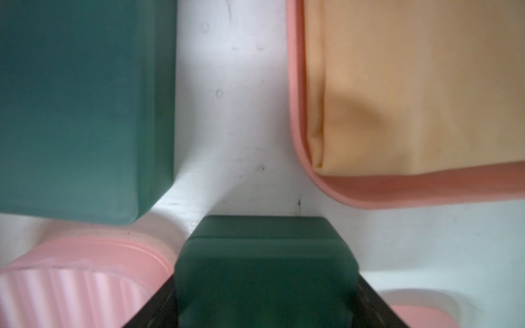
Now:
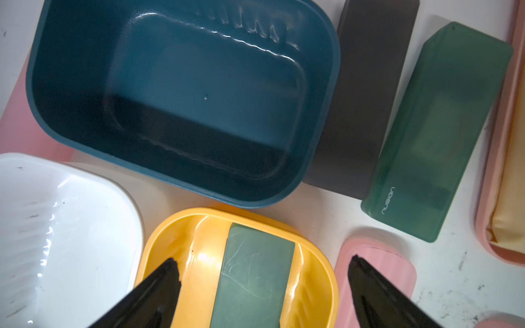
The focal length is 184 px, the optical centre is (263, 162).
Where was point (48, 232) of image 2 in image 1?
out of view
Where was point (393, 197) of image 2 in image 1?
out of view
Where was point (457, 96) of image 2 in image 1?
out of view
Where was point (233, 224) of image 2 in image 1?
out of view
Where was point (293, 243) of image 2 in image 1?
out of view
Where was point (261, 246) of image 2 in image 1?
out of view
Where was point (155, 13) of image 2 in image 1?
out of view
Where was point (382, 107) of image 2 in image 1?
out of view
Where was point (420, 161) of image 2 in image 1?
out of view
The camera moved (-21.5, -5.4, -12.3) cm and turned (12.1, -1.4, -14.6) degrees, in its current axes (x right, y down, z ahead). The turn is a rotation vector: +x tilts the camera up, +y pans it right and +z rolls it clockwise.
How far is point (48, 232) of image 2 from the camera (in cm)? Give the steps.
Same point in image 1: out of view, so can't triangulate
Depth ≈ 22.0 cm
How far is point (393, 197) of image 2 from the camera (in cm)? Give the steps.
Same point in image 1: out of view, so can't triangulate
Depth ≈ 18.3 cm
